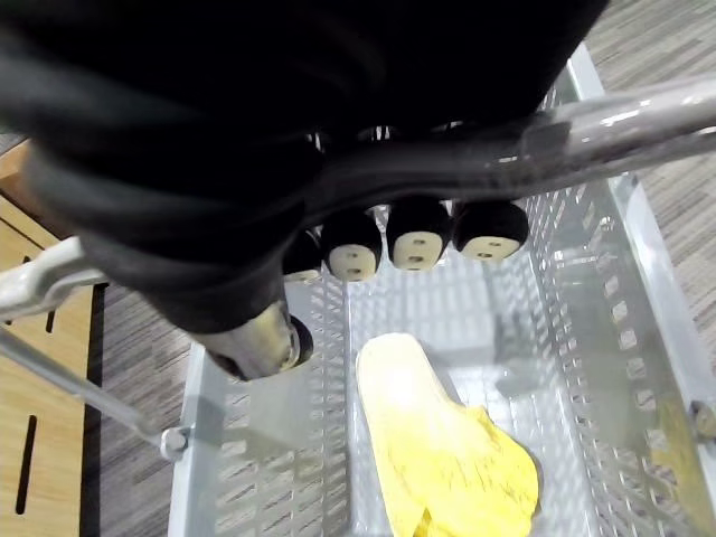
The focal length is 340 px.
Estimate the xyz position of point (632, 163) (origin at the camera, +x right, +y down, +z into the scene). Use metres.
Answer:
(0.061, -0.026, 0.072)

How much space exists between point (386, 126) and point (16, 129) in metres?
0.063

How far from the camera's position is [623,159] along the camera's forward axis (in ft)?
0.233

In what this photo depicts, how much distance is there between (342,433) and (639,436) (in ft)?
0.738

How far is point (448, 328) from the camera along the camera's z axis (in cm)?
35.9

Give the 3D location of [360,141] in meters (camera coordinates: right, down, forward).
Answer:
(0.003, -0.033, 0.079)

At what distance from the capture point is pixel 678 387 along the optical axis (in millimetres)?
146

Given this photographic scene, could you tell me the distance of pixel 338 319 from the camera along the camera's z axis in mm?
356

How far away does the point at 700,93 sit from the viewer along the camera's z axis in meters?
0.063

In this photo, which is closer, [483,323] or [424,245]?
[424,245]

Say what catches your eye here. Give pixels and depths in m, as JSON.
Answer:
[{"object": "basket handle", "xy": [627, 119], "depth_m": 0.067}]

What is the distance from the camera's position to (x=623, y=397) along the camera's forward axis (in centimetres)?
20.1

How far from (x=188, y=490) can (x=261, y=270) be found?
16.9cm

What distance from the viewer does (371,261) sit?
98 millimetres

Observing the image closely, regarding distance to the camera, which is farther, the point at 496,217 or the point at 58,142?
the point at 496,217

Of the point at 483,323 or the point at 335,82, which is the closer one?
the point at 335,82

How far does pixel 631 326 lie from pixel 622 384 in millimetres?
45

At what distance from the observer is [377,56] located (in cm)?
5.6
